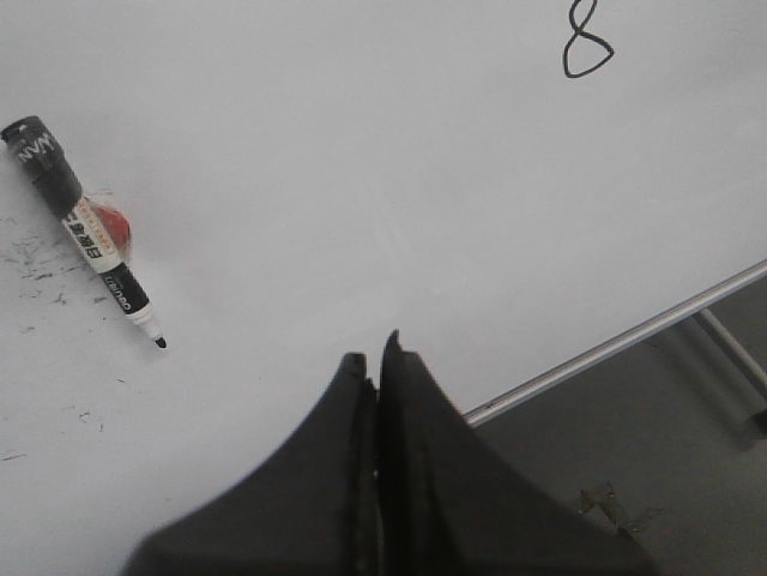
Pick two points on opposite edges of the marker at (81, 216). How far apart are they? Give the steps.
Real size ≈ 13.0 cm
Endpoints: (16, 121), (161, 332)
Size in the image = sqrt((161 - 16)^2 + (332 - 121)^2) = 256 px
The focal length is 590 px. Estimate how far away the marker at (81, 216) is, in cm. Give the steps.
Depth = focal length * real size / size in the image = 590 * 13.0 / 256 = 30.0 cm
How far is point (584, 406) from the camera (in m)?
1.093
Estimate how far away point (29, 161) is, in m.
0.279
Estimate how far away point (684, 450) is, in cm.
105.6
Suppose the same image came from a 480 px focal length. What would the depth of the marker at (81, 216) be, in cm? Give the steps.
Depth = focal length * real size / size in the image = 480 * 13.0 / 256 = 24.4 cm
